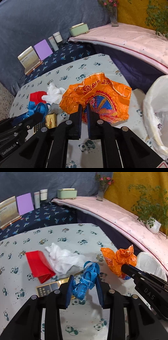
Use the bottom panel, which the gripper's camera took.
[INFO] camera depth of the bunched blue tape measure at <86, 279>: 107 millimetres.
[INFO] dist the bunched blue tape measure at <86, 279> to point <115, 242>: 598 millimetres.
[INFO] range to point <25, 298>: 146 millimetres.
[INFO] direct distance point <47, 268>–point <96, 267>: 128 millimetres.
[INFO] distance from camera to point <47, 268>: 185 millimetres.
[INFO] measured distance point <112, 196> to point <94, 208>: 703 millimetres.
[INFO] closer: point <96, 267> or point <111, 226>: Point <96, 267>.
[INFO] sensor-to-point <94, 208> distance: 486 millimetres.
